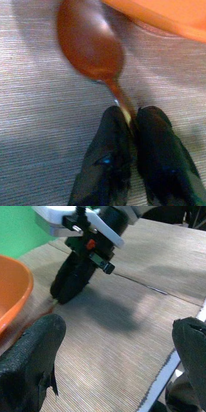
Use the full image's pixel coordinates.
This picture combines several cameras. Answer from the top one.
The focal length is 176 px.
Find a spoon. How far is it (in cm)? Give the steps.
Pixel: (92, 45)
Endpoints: (77, 71), (119, 41)
Size in pixels = √((119 − 77)² + (71 − 41)²) = 52 px
Physical size ≈ 3.3 cm
Depth = focal length × physical size / size in pixels = 176 × 3.3 / 52 = 11.2 cm
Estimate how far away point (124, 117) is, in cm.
9.1
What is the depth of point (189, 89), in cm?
11.1
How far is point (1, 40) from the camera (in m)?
0.10
